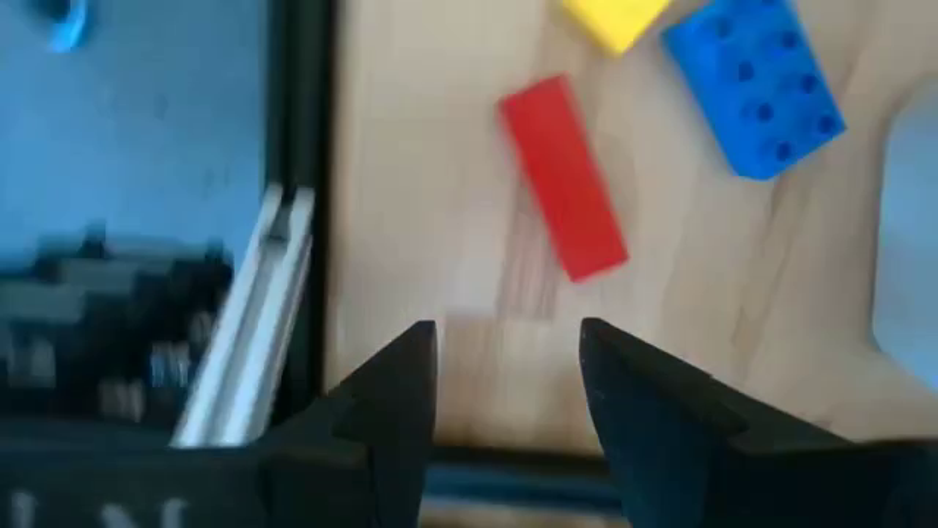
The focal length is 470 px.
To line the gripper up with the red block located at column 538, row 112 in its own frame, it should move 1.6 centimeters right and 4.6 centimeters up.
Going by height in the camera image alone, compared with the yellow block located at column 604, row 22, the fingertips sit lower.
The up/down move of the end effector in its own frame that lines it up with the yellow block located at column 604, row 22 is 7.5 centimeters up.
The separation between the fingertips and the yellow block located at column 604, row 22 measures 11.7 centimeters.
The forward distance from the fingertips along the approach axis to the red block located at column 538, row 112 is 8.6 centimeters.
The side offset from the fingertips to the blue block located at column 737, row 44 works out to 8.2 centimeters right.
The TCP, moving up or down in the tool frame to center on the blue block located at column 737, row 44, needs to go 6.8 centimeters up.
